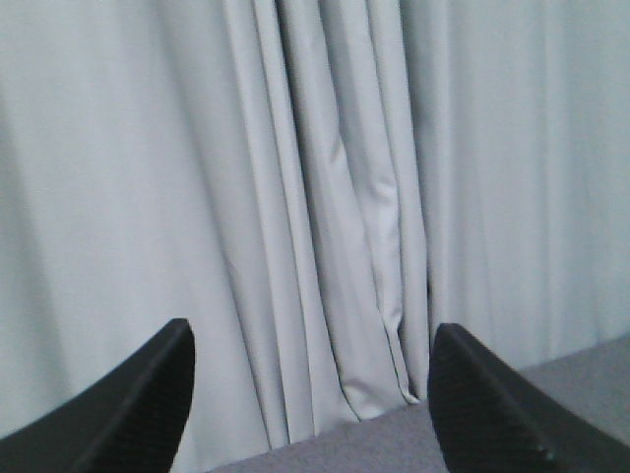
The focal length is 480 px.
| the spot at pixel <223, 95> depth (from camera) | 510 millimetres |
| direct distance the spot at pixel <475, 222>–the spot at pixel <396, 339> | 205 millimetres |
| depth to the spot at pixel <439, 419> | 107 millimetres |
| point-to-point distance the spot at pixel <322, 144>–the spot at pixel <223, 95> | 115 millimetres |
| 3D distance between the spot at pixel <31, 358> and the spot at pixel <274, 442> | 293 millimetres |
